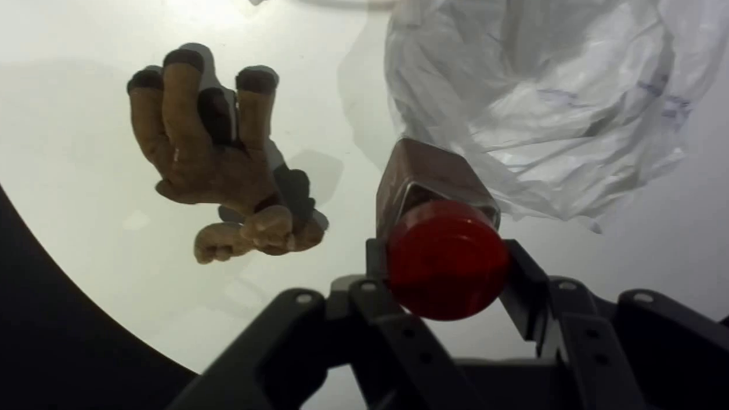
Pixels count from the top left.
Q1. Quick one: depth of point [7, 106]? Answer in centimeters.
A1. Somewhere near 37.8 centimeters.

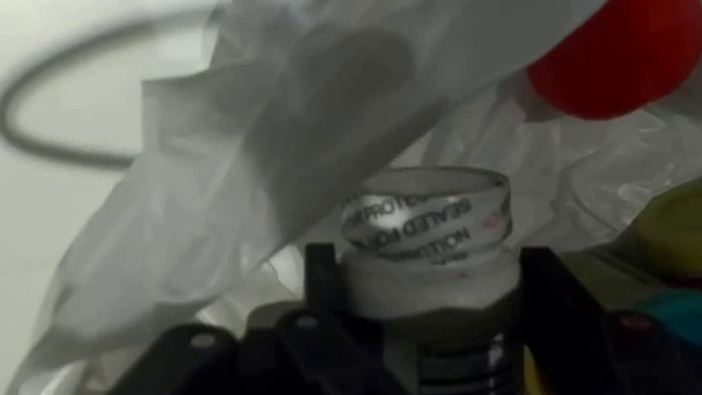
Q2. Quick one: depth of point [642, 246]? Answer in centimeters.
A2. Somewhere near 22.0 centimeters.

